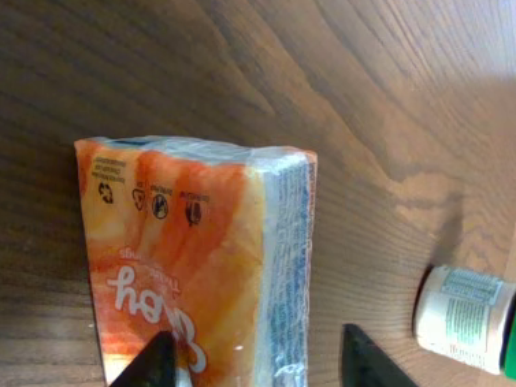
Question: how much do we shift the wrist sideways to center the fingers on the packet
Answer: Left: 9 mm.

